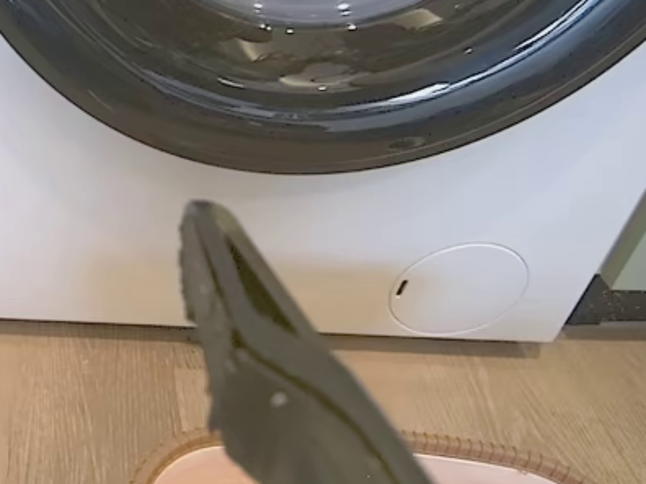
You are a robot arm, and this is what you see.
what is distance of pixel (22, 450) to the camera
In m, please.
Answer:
Somewhere near 0.626 m.
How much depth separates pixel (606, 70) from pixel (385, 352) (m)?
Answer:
Just about 0.232 m.
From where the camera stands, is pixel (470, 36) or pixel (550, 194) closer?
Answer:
Closer: pixel (470, 36)
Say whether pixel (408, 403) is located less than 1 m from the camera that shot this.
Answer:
Yes.
